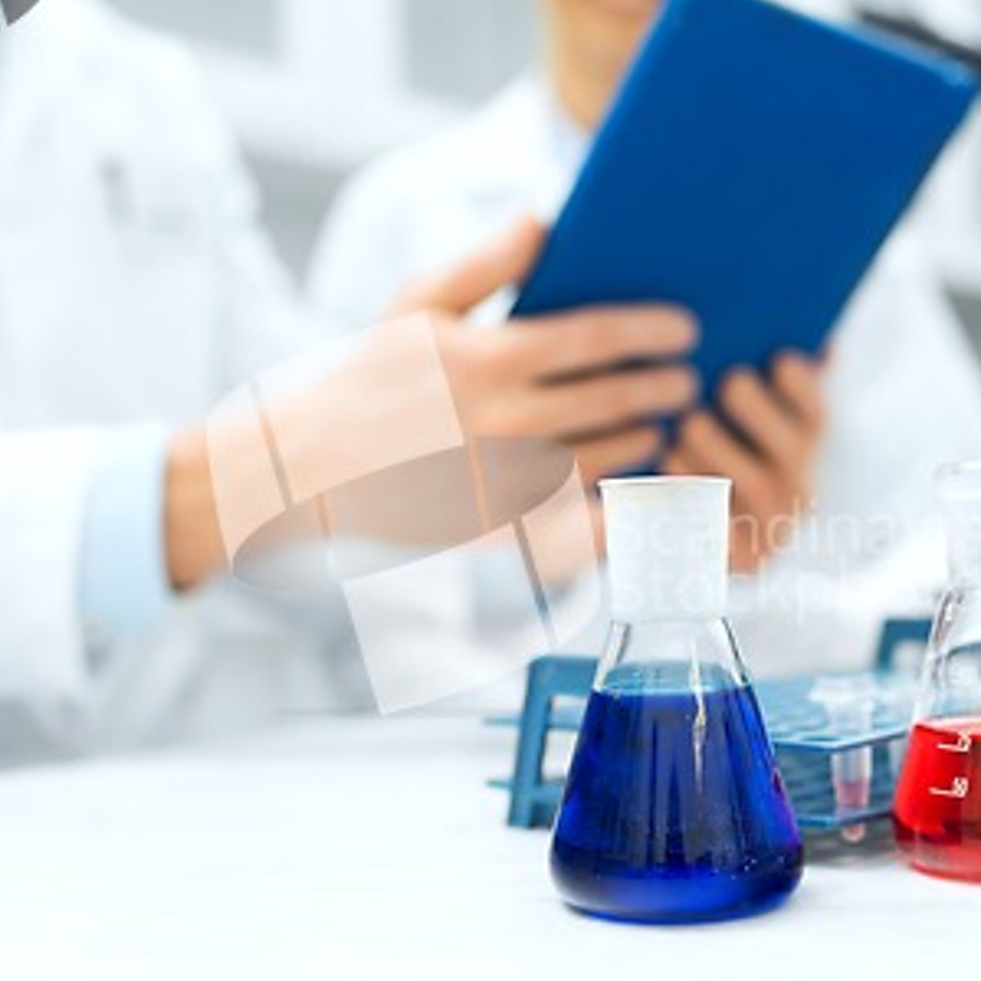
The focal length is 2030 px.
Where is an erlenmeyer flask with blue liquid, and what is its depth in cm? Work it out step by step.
Position in the image: (674, 733)
Endpoints: (664, 477), (677, 920)
Apparent span = √((677 - 664)² + (920 - 477)²) = 443 px
Real span ≈ 10.6 cm
Depth = focal length × real span / apparent span = 2030 × 10.6 / 443 = 48.6 cm
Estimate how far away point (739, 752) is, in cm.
48.5
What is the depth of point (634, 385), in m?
0.764
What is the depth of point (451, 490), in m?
0.784
